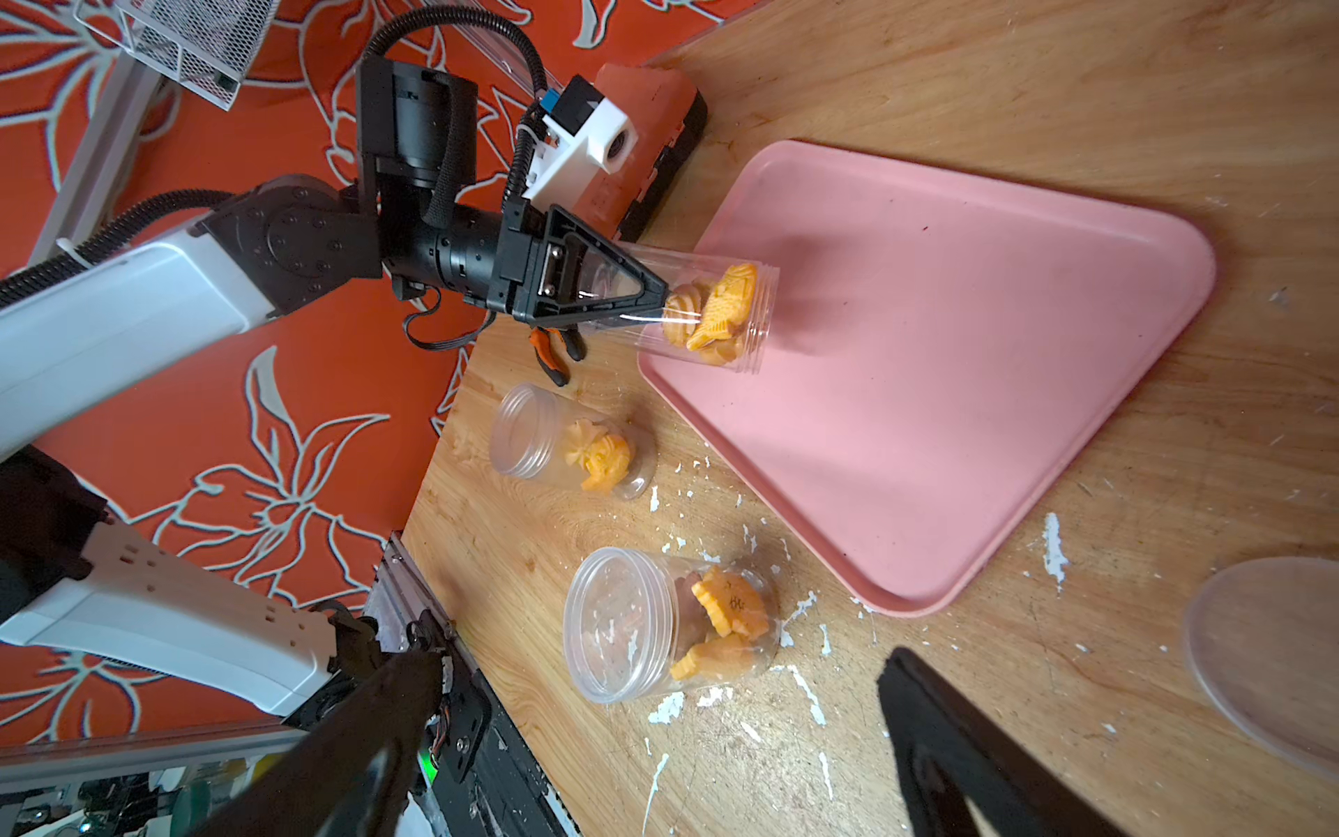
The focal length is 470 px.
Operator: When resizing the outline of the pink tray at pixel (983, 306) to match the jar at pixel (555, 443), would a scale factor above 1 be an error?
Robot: yes
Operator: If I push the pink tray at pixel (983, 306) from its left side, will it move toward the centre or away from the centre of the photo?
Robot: away from the centre
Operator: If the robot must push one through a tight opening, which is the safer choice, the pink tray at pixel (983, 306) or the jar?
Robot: the jar
